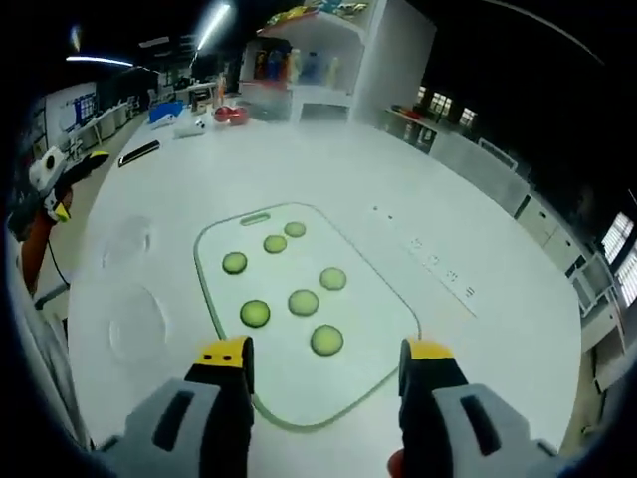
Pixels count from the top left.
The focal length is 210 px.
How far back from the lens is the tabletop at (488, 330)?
Roughly 230 millimeters.

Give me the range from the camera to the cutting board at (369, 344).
Roughly 199 millimeters.

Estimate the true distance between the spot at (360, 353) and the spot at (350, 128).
Roughly 889 millimeters.

